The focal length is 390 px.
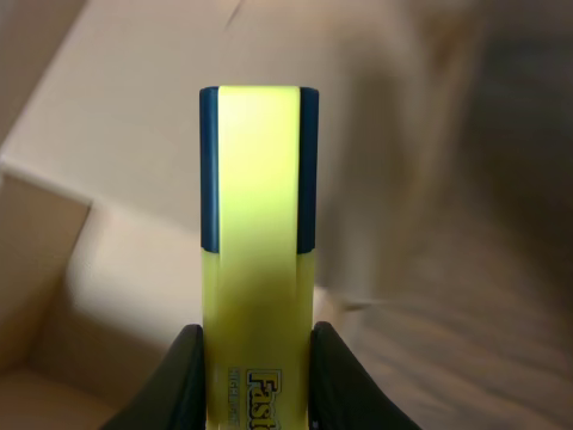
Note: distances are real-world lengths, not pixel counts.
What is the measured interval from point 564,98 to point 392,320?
196mm

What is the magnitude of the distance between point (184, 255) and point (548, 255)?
0.25m

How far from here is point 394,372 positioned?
10.45 inches

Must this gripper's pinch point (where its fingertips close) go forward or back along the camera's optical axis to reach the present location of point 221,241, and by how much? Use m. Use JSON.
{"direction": "back", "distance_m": 0.017}

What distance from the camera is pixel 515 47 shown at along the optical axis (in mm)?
289

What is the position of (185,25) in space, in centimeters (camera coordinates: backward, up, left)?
(-19.8, 9.9, 5.3)

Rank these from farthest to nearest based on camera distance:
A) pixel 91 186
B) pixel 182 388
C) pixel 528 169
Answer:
pixel 528 169
pixel 91 186
pixel 182 388

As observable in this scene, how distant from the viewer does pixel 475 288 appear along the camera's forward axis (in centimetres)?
27.1

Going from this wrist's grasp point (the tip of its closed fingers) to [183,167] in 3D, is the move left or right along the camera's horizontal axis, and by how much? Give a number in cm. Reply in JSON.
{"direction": "left", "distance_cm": 4.0}

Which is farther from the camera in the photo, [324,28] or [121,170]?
[324,28]

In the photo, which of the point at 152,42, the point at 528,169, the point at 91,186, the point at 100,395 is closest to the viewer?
the point at 91,186

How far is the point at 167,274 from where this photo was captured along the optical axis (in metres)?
0.27

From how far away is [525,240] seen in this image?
0.902 ft

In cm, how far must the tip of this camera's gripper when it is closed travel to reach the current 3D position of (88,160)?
13.5

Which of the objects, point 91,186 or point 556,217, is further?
point 556,217

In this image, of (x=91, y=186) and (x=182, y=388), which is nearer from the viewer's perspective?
(x=182, y=388)

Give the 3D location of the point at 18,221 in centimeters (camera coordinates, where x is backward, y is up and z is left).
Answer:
(-20.3, -0.4, 15.0)

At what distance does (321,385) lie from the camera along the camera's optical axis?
0.07 meters

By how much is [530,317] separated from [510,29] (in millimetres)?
202

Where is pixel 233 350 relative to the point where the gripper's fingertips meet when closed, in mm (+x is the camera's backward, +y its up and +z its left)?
(15, 6, 3)

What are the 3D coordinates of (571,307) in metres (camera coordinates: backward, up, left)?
(-0.270, -0.061, -0.187)

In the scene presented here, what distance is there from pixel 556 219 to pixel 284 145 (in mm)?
272

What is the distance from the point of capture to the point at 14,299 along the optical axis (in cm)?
22.4

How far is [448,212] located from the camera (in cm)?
27.7

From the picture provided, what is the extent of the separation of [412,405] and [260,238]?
0.24 metres

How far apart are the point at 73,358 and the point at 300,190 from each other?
0.865ft

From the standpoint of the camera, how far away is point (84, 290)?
26.7 centimetres
